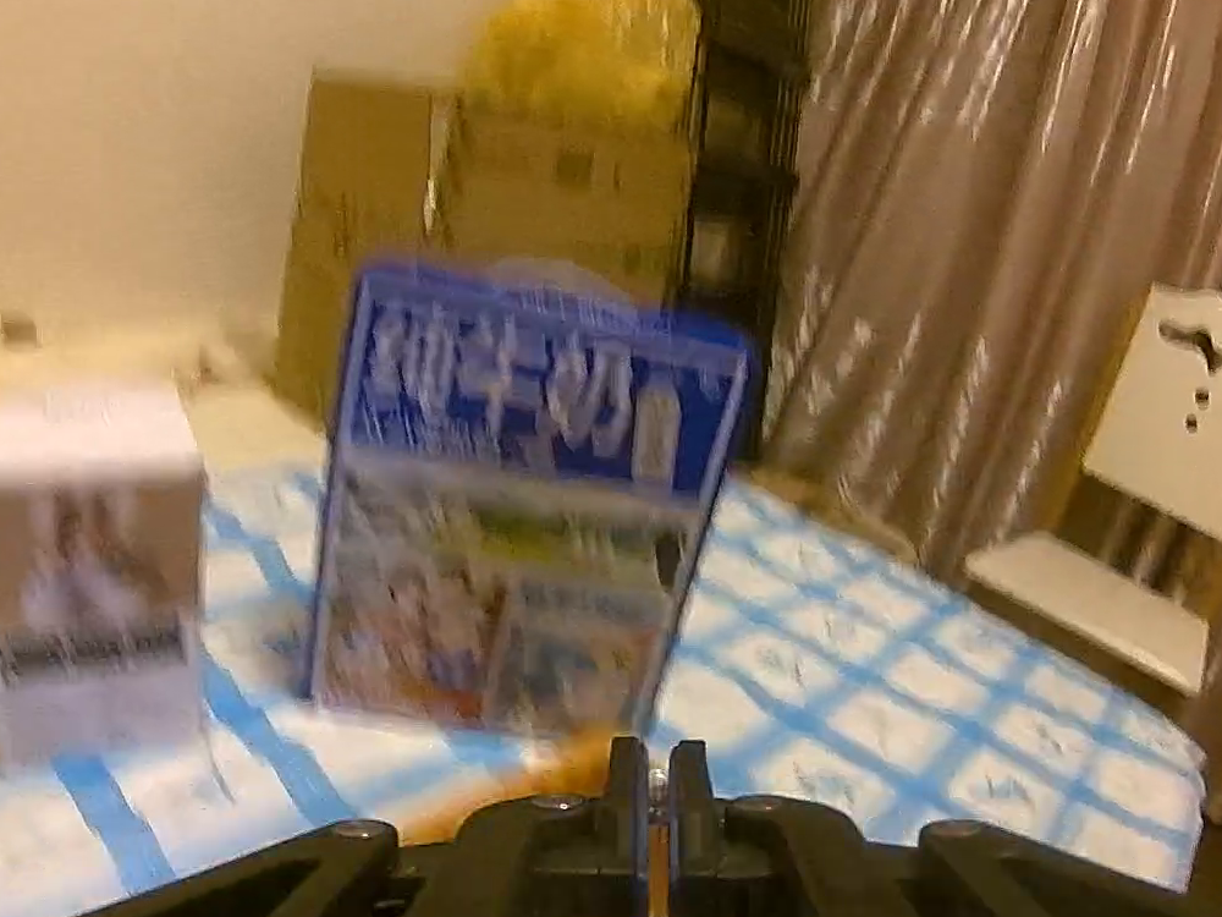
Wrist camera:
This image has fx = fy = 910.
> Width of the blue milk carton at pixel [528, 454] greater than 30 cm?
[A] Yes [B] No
B
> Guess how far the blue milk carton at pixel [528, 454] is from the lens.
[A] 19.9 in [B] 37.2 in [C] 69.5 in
A
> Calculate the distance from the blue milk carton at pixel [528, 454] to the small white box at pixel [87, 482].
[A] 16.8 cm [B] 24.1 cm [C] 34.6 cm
B
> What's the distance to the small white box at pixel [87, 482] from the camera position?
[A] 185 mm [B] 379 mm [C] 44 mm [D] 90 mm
B
